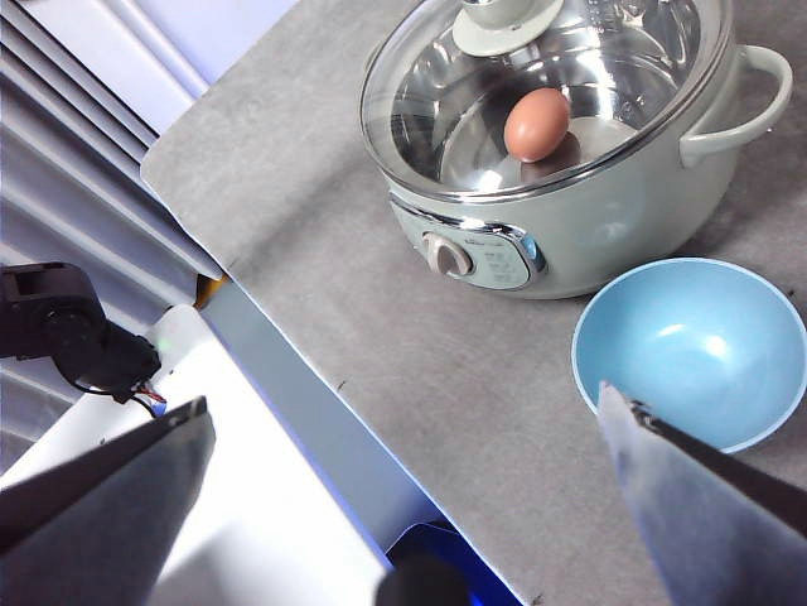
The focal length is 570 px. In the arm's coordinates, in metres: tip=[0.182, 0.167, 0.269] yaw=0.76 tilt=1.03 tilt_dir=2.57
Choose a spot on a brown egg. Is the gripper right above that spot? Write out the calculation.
Brown egg: at (536, 125)
Going straight down, the gripper lands at: (573, 586)
Offset right in the image ≈ 0.032 m (measured in the arm's xy plane; from this camera angle, the point appears left of the landing spot)
Offset up in the image ≈ 0.279 m
Image right, in the arm's axes = (cos(yaw), sin(yaw)) = (cos(0.76), sin(0.76)) = (0.725, 0.689)
Image up, in the arm's axes = (-sin(yaw), cos(yaw)) = (-0.689, 0.725)
Move = offset right × image right + offset up × image up = 0.032 × (0.725, 0.689) + 0.279 × (-0.689, 0.725) = (-0.169, 0.224) m
New position = tip + move = (0.182, 0.167) + (-0.169, 0.224) = (0.013, 0.391) m
Distance to move = √((-0.169)² + 0.224²) = 0.281 m
Lined up (within 0.02 m)? 0.281 ≥ 0.02, so no
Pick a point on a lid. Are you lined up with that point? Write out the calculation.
Lid: at (628, 62)
Going straight down, the gripper lands at: (573, 586)
Offset right in the image ≈ 0.104 m
Offset up in the image ≈ 0.332 m
Image right, in the arm's axes = (cos(yaw), sin(yaw)) = (cos(0.76), sin(0.76)) = (0.725, 0.689)
Image up, in the arm's axes = (-sin(yaw), cos(yaw)) = (-0.689, 0.725)
Move = offset right × image right + offset up × image up = 0.104 × (0.725, 0.689) + 0.332 × (-0.689, 0.725) = (-0.153, 0.312) m
New position = tip + move = (0.182, 0.167) + (-0.153, 0.312) = (0.029, 0.479) m
Distance to move = √((-0.153)² + 0.312²) = 0.347 m
Lined up (within 0.02 m)? 0.347 ≥ 0.02, so no
